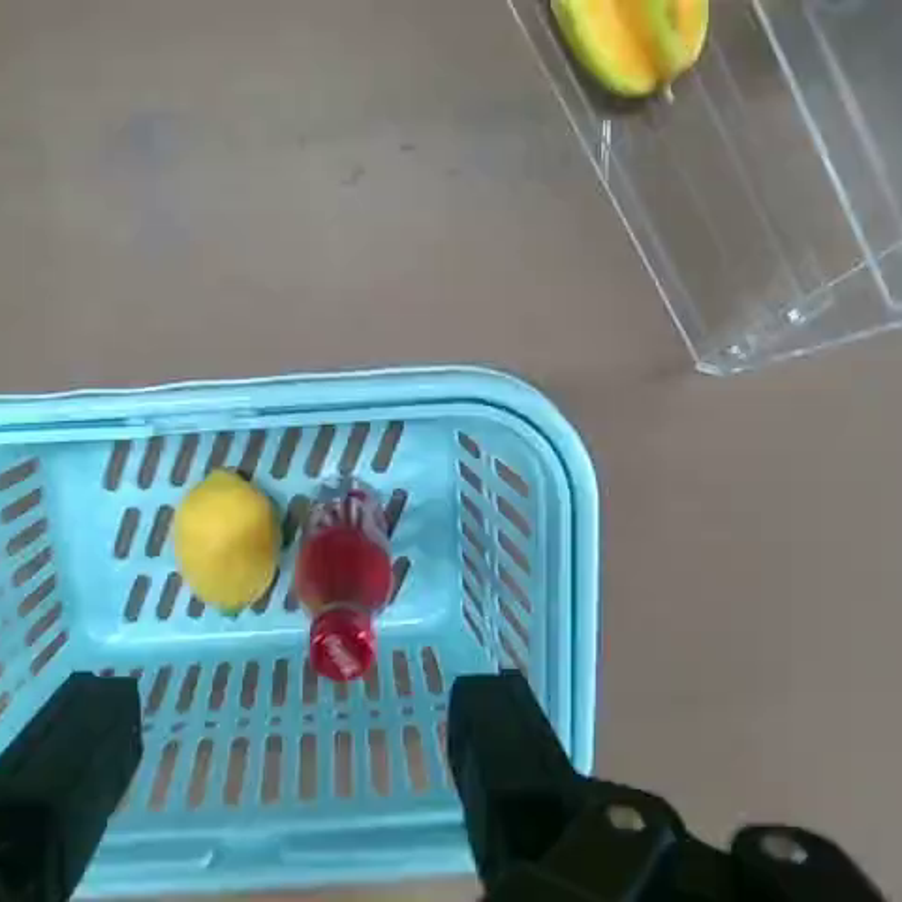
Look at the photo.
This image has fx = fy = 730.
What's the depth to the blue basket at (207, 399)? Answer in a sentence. The camera is separated from the blue basket at (207, 399) by 28.0 centimetres.
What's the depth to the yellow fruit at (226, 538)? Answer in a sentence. The camera is separated from the yellow fruit at (226, 538) by 42.3 centimetres.
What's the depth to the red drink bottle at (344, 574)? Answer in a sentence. The camera is separated from the red drink bottle at (344, 574) by 34.4 centimetres.
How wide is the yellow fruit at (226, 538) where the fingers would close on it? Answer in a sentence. The estimated width of the yellow fruit at (226, 538) is 7.6 centimetres.
